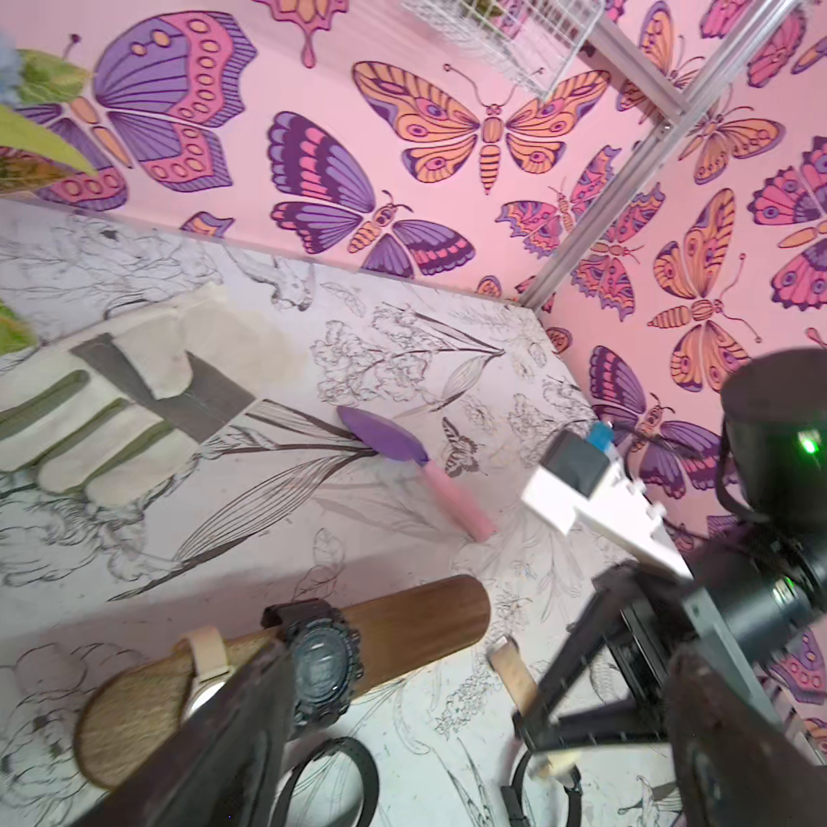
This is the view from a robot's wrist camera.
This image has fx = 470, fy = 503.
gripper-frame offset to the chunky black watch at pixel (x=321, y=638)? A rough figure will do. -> 9 cm to the left / 14 cm down / 12 cm forward.
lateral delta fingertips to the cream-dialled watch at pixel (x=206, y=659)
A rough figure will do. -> 14 cm to the left.
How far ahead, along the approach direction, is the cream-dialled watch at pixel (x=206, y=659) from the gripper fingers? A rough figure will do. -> 10 cm.
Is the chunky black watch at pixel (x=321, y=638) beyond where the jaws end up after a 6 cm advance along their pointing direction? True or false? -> True.
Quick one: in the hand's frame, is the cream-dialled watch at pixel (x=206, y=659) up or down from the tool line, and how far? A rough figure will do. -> 13 cm down.
